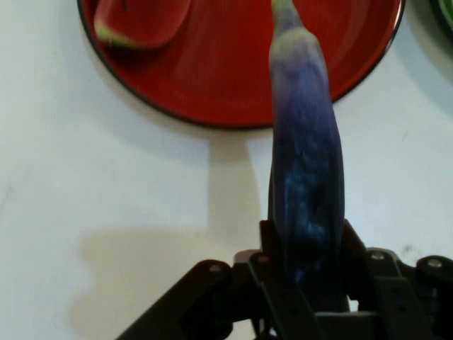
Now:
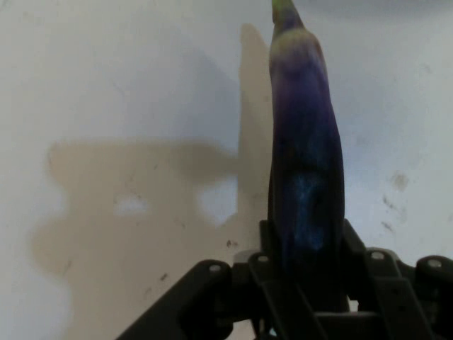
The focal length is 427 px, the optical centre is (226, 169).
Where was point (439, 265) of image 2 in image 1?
on the gripper
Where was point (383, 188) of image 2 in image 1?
hidden
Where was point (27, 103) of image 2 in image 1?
[28, 295]
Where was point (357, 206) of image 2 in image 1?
hidden
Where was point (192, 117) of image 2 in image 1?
[150, 268]
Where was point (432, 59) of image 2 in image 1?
hidden
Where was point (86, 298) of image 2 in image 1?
out of view
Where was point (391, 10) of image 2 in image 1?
[268, 147]
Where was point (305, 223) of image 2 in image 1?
moved
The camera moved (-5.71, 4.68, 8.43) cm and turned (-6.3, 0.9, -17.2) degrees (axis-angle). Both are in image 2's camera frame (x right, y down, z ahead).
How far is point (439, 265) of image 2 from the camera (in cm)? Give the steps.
Match in image 1: it moves with the camera, so can't triangulate
Depth by eye ≈ 13.7 cm
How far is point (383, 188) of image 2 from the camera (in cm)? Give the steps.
Match in image 1: hidden, so can't triangulate
Depth by eye ≈ 24.1 cm
